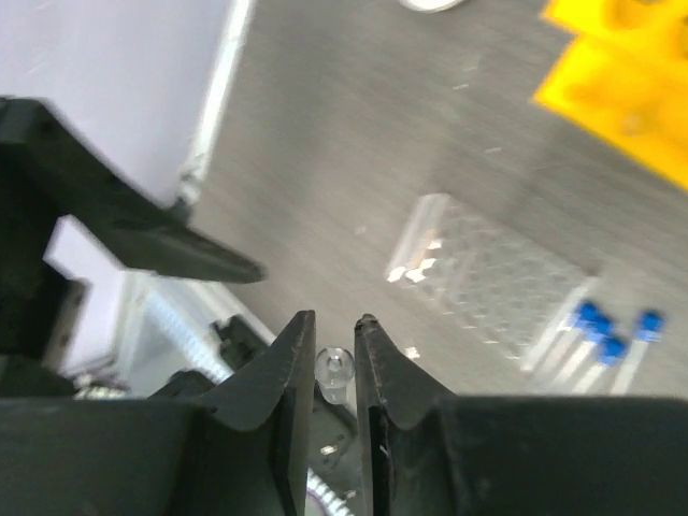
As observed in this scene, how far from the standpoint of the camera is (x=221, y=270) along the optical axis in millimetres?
224

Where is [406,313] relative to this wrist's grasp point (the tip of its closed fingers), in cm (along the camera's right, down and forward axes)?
(6.0, 3.0, 26.9)

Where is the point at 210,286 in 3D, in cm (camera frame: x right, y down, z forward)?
(-16.6, 3.5, 57.5)

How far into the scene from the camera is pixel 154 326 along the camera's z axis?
665mm

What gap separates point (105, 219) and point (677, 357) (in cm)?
34.7

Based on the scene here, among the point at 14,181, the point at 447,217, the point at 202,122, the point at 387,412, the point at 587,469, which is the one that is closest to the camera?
the point at 587,469

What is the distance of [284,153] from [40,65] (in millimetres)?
245

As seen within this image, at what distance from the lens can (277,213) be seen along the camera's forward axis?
0.489 m

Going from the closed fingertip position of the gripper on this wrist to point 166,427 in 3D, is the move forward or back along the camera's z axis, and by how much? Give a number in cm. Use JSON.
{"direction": "back", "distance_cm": 11.6}

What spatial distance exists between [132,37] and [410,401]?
53.1cm

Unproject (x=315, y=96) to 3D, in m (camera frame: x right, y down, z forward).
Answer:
(-0.027, -0.152, 0.438)

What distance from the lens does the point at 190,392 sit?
425 millimetres

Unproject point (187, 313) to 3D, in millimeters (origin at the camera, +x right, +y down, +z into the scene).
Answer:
(-206, 73, 611)

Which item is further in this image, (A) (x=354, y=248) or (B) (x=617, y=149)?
(A) (x=354, y=248)

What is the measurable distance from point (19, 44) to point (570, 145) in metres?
0.475

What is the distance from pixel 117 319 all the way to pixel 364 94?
1.742 ft

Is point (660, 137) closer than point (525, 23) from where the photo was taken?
Yes

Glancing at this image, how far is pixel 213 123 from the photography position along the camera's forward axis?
0.536 m

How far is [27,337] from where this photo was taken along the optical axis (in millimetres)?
191

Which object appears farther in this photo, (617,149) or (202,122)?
(202,122)

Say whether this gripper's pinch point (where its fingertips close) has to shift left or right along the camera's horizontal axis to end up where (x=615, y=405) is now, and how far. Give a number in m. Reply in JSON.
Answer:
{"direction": "right", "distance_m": 0.023}

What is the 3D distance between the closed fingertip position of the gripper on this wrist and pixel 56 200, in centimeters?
12.5

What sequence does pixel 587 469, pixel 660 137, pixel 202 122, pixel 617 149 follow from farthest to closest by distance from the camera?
pixel 202 122 > pixel 617 149 > pixel 660 137 > pixel 587 469

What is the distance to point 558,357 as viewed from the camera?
13.54 inches

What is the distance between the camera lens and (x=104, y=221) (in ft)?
0.636

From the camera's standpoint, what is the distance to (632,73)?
28.0cm

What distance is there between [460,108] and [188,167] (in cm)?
37.0
